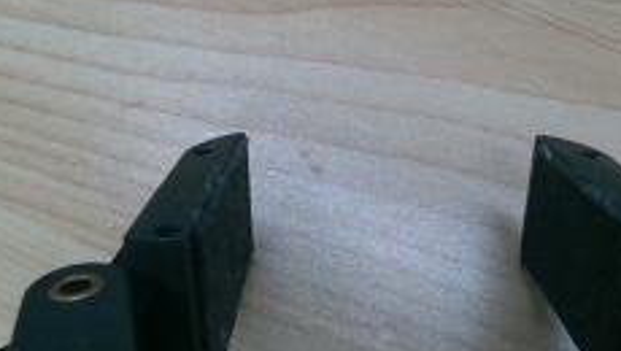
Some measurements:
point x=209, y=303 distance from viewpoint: 6.9 centimeters
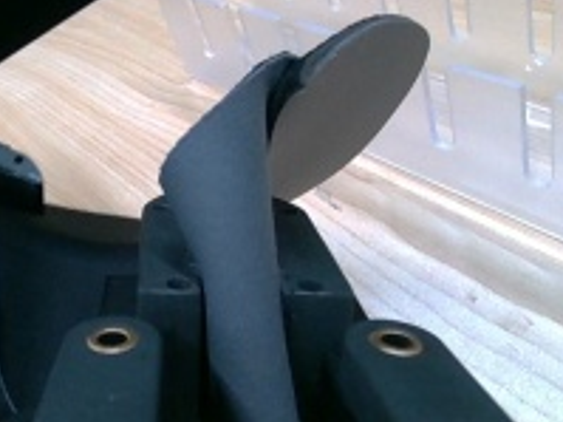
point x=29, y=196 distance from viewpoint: 18.5 centimeters
